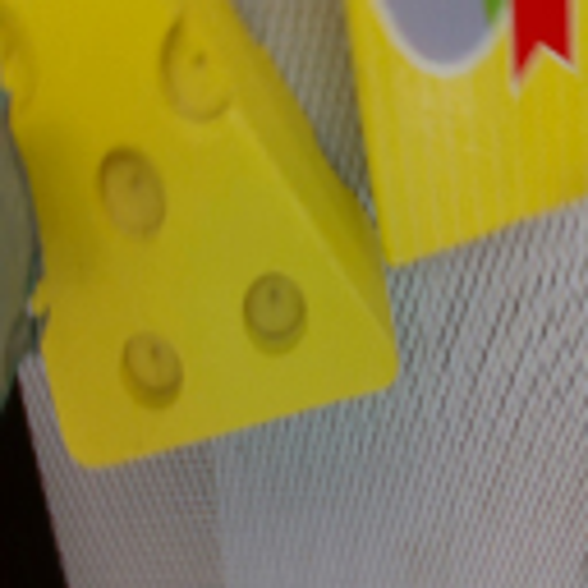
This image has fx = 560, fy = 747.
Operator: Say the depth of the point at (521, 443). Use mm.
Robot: 119 millimetres
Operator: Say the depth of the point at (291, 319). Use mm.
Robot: 82 millimetres
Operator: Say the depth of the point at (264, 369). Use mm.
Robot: 82 millimetres
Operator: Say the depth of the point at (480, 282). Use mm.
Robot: 106 millimetres
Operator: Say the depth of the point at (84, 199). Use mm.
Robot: 74 millimetres
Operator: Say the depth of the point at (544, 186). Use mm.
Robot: 81 millimetres
